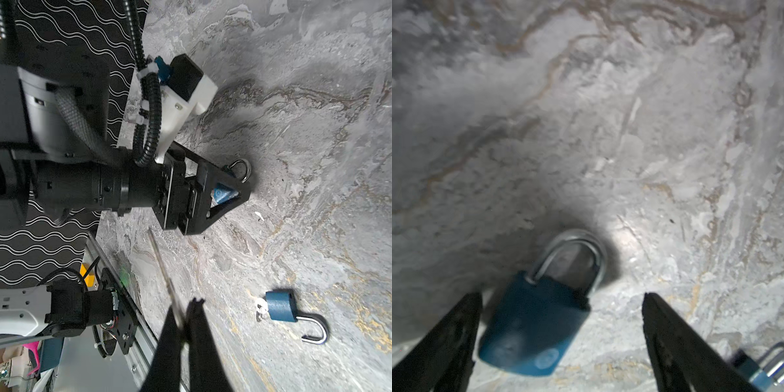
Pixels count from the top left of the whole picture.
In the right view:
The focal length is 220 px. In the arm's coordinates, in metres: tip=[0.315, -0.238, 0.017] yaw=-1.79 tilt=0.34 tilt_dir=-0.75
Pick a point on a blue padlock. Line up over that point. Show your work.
Blue padlock: at (536, 325)
Going straight down, the gripper lands at: (561, 310)
Error right in the picture ≈ -0.010 m
Error up in the picture ≈ 0.001 m
Picture right, in the arm's axes = (cos(yaw), sin(yaw)) = (cos(-1.79), sin(-1.79)) = (-0.217, -0.976)
Picture up, in the arm's axes = (-sin(yaw), cos(yaw)) = (0.976, -0.217)
Move = error right × picture right + error up × picture up = -0.010 × (-0.217, -0.976) + 0.001 × (0.976, -0.217) = (0.003, 0.010) m
Target = tip + move = (0.315, -0.238) + (0.003, 0.010) = (0.318, -0.228) m
Distance to move = √(0.003² + 0.010²) = 0.010 m
Lined up already (within 0.02 m)? 0.010 < 0.02, so yes
